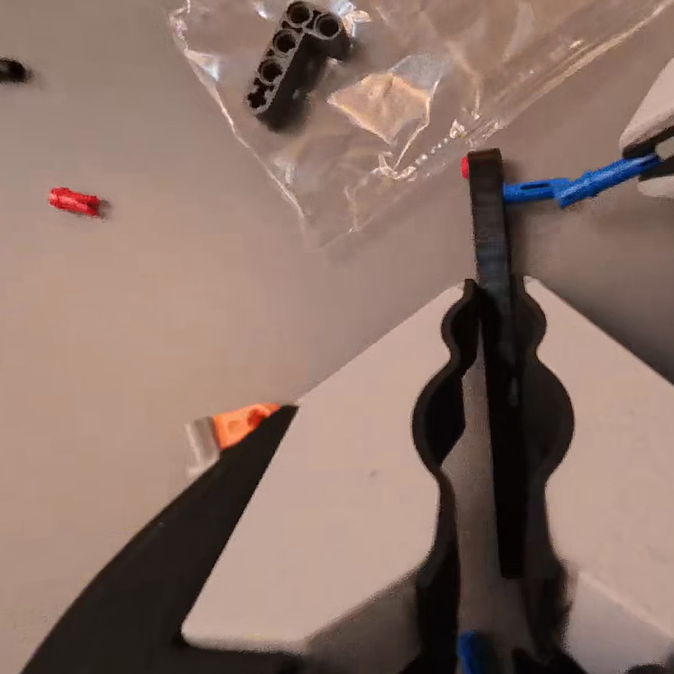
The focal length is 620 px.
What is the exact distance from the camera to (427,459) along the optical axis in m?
0.093

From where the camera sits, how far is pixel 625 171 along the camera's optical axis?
0.123 m

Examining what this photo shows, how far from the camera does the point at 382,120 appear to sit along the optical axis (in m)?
0.164

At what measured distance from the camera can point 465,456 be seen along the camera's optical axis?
0.492ft

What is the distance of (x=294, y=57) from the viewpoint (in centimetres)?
16.5

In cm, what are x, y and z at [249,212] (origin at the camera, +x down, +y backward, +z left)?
(-3.2, -17.2, 2.0)

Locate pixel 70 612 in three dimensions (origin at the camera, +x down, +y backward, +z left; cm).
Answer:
(3.0, -7.5, 2.7)

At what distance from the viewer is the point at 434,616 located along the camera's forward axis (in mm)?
73

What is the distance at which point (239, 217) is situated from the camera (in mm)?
172

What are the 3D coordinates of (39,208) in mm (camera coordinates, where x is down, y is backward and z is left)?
(-33, -187, 73)

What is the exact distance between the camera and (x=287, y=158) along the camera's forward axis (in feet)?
0.558

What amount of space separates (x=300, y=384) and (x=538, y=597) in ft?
0.332

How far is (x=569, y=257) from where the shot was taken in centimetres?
14.7
